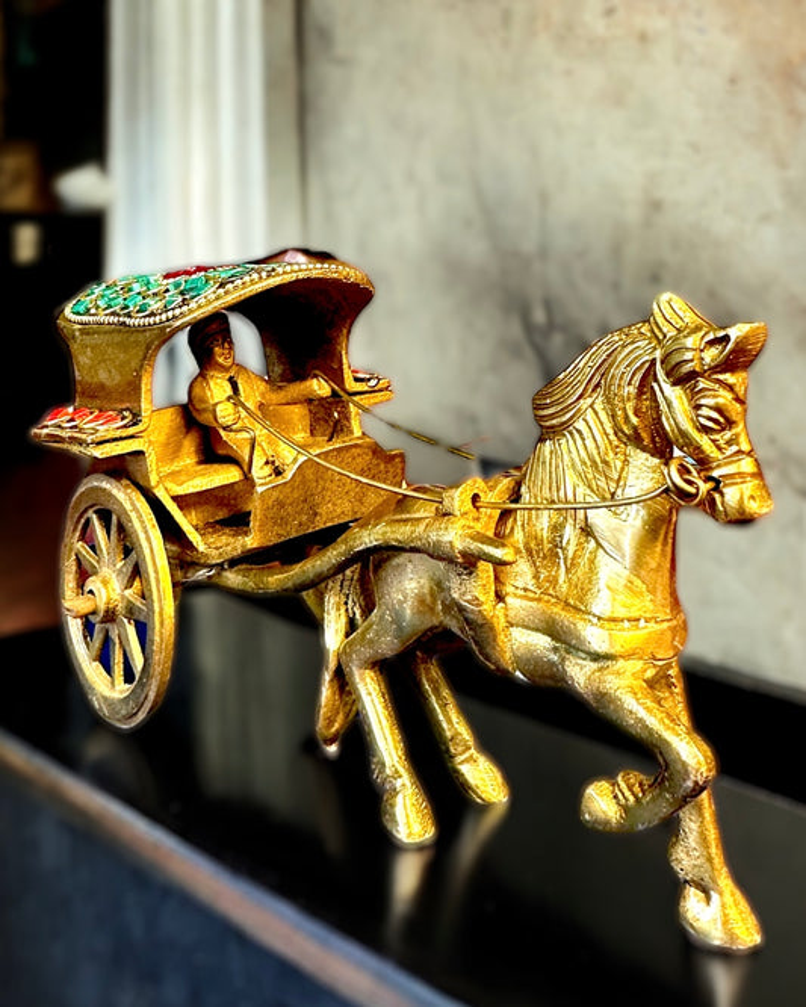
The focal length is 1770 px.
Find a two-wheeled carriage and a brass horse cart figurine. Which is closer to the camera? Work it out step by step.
Two-wheeled carriage: pixel (179, 460), depth ≈ 45.5 cm
Brass horse cart figurine: pixel (422, 549), depth ≈ 39.2 cm
Comparison: 39.2 < 45.5
Closer to the camera: brass horse cart figurine
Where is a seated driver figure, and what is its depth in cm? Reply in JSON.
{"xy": [250, 392], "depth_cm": 44.9}
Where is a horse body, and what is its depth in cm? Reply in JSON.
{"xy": [570, 590], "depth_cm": 38.3}
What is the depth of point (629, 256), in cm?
53.8
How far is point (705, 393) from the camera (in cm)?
35.7
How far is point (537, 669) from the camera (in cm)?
39.1
